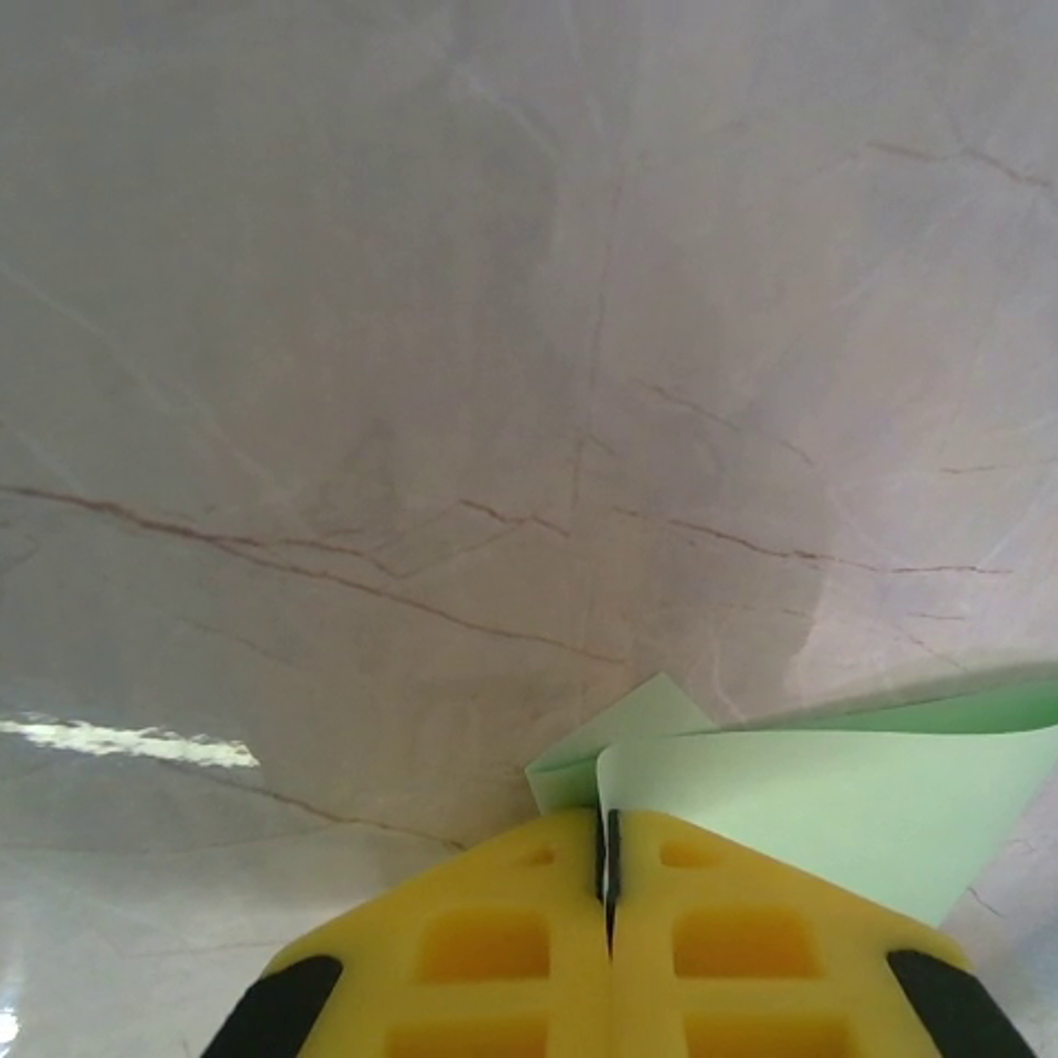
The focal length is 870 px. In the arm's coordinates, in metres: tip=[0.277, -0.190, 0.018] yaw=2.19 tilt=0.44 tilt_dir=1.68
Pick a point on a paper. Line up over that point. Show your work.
Paper: pixel (891, 803)
Where the gripper would land: (598, 834)
Error right in the picture ≈ 0.039 m
Error up in the picture ≈ -0.012 m, after correcting for the viewing angle (in raw pixels, the point is above the landing spot)
Picture right, in the arm's axes = (cos(yaw), sin(yaw)) = (cos(2.19), sin(2.19)) = (-0.580, 0.814)
Picture up, in the arm's axes = (-sin(yaw), cos(yaw)) = (-0.814, -0.580)
Move = error right × picture right + error up × picture up = 0.039 × (-0.580, 0.814) + (-0.012) × (-0.814, -0.580) = (-0.013, 0.039) m
New position = tip + move = (0.277, -0.190) + (-0.013, 0.039) = (0.264, -0.151) m
Length of the move = √((-0.013)² + 0.039²) = 0.041 m
Lined up before moving (within 0.02 m)? 0.041 ≥ 0.02, so no
